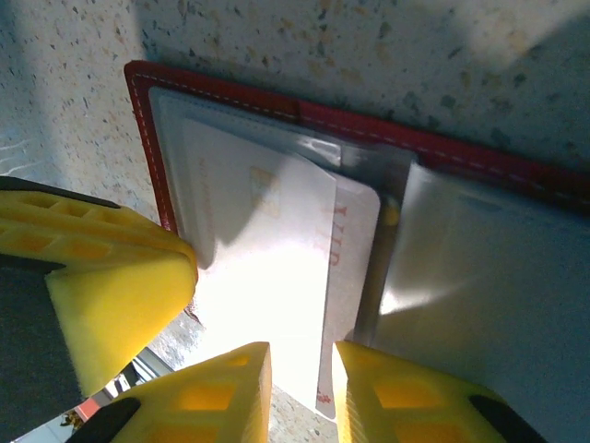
Operator: pointing at the pale card at pixel (355, 268): required horizontal and vertical move
[centimetres] Roughly is fine.
Robot: Go 1 centimetre right and 3 centimetres up.
Operator: Compute the depth of the pale card at pixel (355, 268) in camera coordinates. [centimetres] Roughly is fine.
Robot: That's 8 centimetres.
